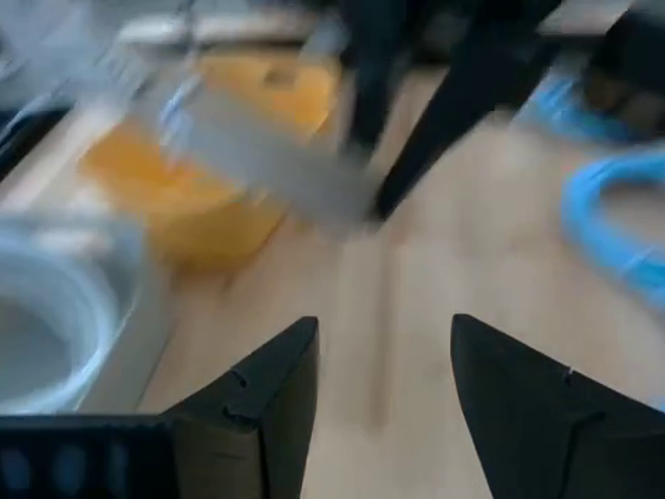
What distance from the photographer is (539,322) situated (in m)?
0.306

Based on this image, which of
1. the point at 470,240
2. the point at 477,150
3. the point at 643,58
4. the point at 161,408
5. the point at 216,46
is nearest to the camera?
the point at 643,58

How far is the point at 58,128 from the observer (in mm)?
534

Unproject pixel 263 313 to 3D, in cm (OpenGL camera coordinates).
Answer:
(-5.0, -4.7, -33.0)

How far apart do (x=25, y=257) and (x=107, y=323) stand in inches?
2.62

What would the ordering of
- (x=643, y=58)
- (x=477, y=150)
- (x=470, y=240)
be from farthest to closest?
(x=477, y=150)
(x=470, y=240)
(x=643, y=58)

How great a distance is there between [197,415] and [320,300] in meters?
0.274

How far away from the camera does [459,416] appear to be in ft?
0.872

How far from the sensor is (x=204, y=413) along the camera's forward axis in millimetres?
62

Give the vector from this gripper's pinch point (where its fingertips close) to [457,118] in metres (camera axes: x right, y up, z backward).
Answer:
(0.030, 0.065, -0.044)

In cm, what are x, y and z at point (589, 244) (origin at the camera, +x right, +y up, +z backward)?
(20.1, 0.4, -34.4)

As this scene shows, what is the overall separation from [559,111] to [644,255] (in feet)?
0.668

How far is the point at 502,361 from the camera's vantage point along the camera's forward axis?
7.8cm

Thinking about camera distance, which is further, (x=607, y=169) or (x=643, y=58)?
(x=607, y=169)

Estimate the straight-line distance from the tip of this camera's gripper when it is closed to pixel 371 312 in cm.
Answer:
21.6

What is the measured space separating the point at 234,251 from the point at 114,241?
0.084 m

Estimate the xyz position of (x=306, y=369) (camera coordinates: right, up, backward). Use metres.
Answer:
(-0.005, -0.024, -0.089)

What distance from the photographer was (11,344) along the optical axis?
322 mm

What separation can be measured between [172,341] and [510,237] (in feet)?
0.896

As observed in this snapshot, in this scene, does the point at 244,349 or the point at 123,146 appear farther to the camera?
the point at 123,146

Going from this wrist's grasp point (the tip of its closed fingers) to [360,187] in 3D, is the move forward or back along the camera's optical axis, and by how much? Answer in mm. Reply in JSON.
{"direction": "forward", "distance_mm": 55}

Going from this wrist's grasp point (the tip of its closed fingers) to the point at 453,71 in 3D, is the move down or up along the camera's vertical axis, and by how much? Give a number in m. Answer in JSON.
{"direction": "up", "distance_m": 0.081}

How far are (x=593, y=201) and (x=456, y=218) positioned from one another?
119mm

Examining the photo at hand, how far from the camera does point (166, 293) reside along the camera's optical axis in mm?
338

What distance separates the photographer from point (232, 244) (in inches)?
13.25

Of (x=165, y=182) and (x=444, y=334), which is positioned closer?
(x=444, y=334)

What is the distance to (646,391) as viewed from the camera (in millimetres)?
266
